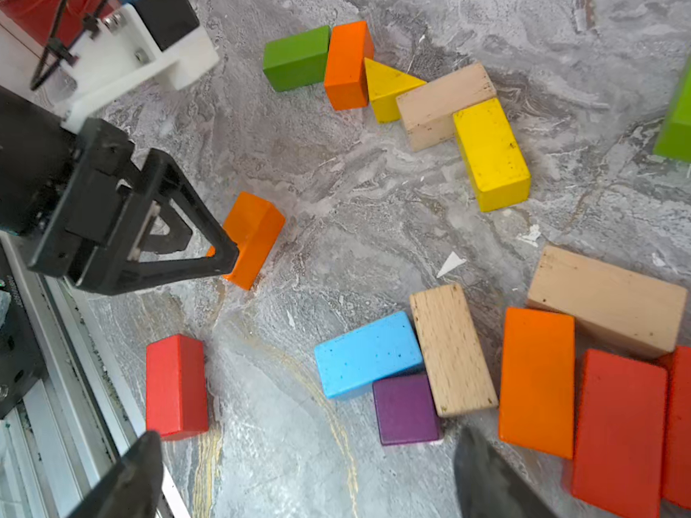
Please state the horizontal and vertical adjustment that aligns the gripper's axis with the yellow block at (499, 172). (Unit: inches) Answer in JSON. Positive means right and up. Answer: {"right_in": 4.3, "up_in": 0.2}
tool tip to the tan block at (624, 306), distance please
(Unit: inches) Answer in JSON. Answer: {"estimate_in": 6.9}
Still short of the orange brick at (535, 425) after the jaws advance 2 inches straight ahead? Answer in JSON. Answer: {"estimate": true}
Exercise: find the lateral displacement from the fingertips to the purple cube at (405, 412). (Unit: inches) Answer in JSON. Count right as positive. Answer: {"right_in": 1.8}
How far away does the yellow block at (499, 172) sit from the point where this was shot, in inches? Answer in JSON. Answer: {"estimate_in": 9.5}
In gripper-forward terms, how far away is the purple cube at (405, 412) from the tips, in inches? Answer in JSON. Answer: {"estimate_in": 3.3}
